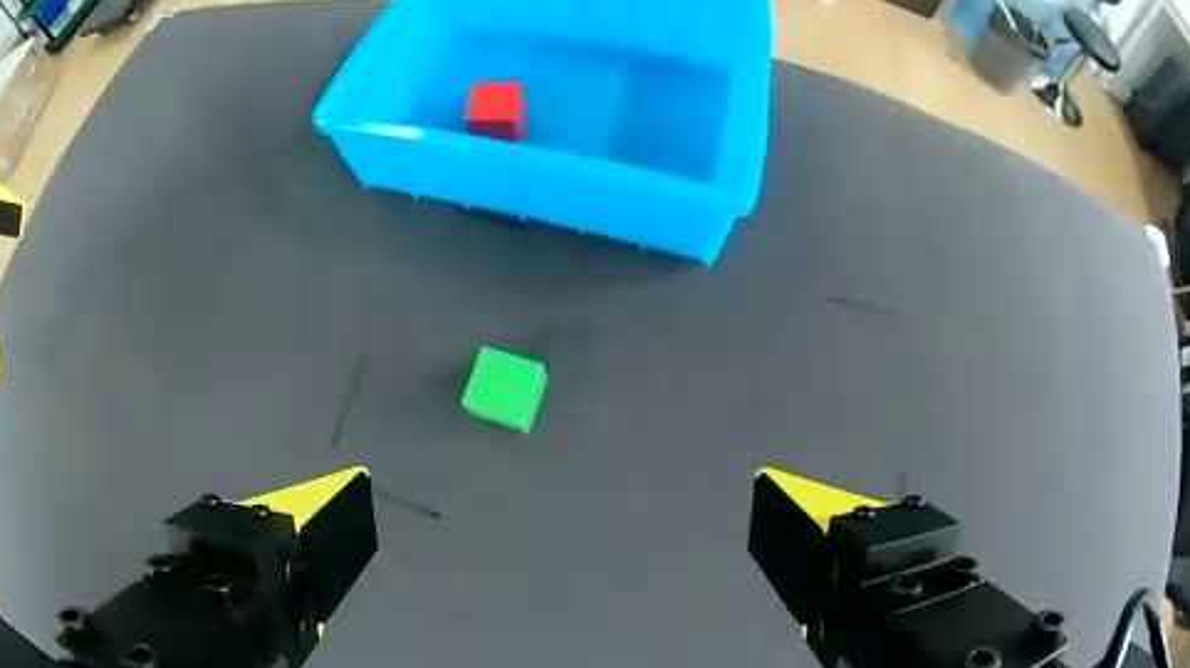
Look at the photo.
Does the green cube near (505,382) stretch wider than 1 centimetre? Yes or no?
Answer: yes
